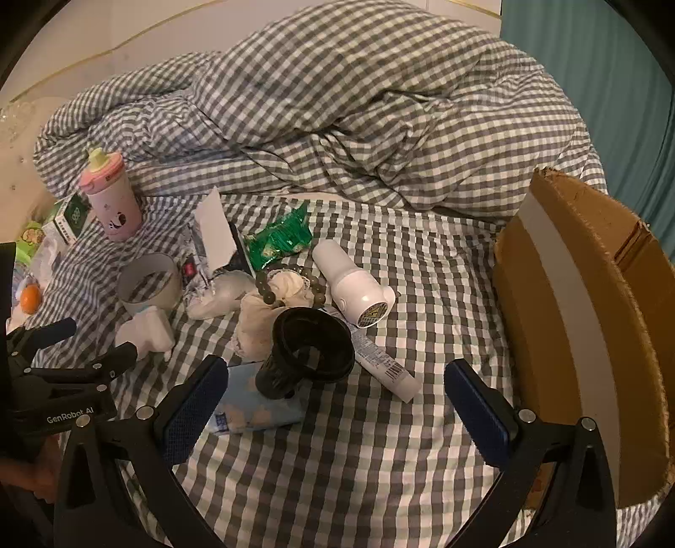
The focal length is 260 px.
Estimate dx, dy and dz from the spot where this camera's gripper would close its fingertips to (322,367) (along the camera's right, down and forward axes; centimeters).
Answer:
(-1.4, 3.2, 7.5)

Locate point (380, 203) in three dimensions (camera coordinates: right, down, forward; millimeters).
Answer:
(61, -113, 356)

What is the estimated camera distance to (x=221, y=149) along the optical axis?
326mm

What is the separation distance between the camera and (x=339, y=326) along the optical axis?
7.30 inches

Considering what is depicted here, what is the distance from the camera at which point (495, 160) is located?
0.258 meters

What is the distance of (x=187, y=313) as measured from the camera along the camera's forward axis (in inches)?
8.71

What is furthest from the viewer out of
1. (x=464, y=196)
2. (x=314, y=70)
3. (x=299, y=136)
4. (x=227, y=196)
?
(x=227, y=196)

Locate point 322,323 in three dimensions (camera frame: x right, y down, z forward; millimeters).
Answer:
(-11, 30, 190)

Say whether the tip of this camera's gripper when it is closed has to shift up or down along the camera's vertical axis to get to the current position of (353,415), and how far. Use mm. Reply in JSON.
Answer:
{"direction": "down", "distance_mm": 65}

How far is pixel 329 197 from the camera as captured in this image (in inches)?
14.79

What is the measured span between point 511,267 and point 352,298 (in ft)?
0.511

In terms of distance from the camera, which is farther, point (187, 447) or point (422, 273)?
point (422, 273)

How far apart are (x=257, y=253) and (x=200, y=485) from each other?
0.239 meters

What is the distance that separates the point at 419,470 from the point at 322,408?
0.301ft

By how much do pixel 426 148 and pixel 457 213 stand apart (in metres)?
0.104

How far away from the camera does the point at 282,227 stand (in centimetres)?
28.4

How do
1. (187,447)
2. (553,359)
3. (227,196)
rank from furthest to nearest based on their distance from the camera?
(227,196)
(553,359)
(187,447)

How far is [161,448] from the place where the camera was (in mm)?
50

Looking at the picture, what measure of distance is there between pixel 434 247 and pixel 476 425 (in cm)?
26.4

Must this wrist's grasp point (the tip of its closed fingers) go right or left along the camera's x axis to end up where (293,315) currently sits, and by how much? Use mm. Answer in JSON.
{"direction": "left", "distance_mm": 31}

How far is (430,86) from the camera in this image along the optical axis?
249 mm

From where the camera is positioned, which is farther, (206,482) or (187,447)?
(206,482)

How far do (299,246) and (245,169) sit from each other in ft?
0.600

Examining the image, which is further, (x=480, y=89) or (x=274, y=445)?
(x=480, y=89)

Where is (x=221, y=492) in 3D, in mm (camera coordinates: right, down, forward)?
(-87, 156, 133)

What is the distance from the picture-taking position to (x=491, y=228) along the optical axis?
0.314m

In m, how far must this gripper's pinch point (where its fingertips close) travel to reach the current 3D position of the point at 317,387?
0.084
